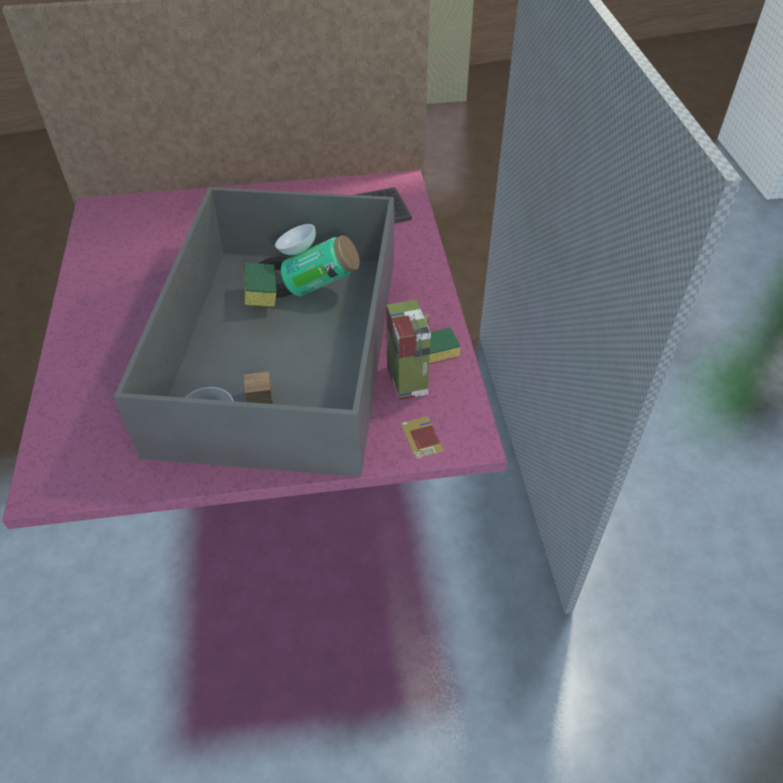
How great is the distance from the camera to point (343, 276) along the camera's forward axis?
61.44 inches

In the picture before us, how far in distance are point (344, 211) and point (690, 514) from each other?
1226 millimetres

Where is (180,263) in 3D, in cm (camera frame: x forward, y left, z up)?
(147.2, 40.8, 24.8)

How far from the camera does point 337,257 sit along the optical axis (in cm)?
152.7

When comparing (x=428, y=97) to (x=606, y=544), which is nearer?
(x=606, y=544)

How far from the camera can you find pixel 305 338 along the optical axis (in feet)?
5.13

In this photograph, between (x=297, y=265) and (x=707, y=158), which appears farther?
(x=297, y=265)

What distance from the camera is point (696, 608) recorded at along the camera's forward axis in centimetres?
187.0

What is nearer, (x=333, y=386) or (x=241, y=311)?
(x=333, y=386)

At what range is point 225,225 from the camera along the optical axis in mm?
1692

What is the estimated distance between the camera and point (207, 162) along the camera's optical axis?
187.8cm

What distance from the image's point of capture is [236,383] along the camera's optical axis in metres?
1.48

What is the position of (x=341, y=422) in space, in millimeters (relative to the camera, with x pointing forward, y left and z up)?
(1228, 80, -50)

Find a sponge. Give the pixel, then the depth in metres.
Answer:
(259, 284), 1.563 metres

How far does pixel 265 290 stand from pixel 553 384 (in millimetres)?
688

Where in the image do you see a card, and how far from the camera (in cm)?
[422,437], 139.4 cm

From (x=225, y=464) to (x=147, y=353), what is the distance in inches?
9.40

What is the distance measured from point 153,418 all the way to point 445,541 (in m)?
0.97

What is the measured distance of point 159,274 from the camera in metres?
1.70
